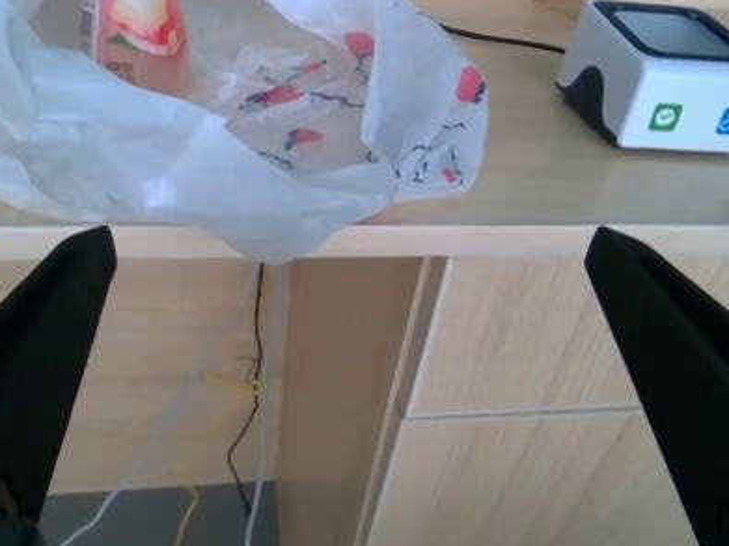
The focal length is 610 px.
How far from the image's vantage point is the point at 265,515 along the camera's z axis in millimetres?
1163

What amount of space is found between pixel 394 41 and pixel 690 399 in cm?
31.4

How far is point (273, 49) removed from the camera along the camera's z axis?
0.46 metres

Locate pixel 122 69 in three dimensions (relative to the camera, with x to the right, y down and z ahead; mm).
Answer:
(-145, -122, 351)

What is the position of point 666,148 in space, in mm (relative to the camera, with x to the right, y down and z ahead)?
(196, -82, 414)

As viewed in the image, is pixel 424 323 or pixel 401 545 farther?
pixel 401 545

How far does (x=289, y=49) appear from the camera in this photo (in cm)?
46.1

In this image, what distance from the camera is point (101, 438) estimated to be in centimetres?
107.6

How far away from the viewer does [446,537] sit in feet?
1.69

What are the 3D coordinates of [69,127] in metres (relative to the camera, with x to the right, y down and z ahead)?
(-0.094, -0.046, 0.187)

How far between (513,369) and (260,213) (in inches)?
9.57

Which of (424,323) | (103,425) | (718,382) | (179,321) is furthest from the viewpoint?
(103,425)

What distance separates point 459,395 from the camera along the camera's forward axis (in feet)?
1.31

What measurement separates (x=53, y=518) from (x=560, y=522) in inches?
38.64

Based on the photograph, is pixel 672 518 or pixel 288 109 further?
pixel 672 518

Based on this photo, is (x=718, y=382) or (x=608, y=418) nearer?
(x=718, y=382)

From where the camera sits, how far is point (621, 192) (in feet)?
1.20

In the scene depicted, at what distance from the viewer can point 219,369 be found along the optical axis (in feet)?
3.29

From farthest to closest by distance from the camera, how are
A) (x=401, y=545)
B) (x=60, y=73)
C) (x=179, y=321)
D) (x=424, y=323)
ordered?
1. (x=179, y=321)
2. (x=401, y=545)
3. (x=424, y=323)
4. (x=60, y=73)

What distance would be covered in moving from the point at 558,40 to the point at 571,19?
0.316ft

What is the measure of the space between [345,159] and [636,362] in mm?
243

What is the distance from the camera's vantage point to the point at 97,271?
11.7 cm

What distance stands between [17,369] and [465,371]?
326 millimetres
